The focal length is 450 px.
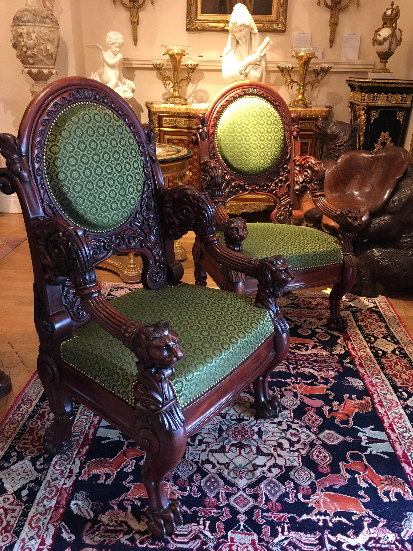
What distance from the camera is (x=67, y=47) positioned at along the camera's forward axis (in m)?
4.55

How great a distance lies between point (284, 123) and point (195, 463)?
1.83 metres

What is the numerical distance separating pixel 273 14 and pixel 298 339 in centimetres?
360

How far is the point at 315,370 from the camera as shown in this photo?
2273 millimetres

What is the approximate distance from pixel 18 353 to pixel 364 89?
11.7 ft

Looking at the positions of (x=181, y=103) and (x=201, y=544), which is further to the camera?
(x=181, y=103)

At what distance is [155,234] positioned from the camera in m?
1.75

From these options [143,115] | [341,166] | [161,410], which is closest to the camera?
[161,410]

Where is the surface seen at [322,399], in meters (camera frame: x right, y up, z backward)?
(0.53, -0.57, -2.07)

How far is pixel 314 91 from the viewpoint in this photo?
4809 mm

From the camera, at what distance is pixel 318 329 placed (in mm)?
2648

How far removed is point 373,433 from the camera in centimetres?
186

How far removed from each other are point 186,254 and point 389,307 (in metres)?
1.64

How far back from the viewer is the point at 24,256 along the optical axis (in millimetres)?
3656

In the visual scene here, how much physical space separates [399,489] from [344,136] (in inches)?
115

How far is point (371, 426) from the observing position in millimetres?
1899

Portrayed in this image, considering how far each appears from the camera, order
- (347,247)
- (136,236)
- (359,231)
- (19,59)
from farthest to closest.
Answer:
(19,59) → (359,231) → (347,247) → (136,236)

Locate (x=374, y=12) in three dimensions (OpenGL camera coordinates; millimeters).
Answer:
(1680, 2629, -4535)

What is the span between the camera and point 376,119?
4.09 meters

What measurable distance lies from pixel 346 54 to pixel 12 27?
3226mm

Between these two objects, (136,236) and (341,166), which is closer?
(136,236)

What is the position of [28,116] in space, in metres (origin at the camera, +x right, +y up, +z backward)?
(-0.53, 0.47, -1.35)

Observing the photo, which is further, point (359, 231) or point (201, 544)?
point (359, 231)
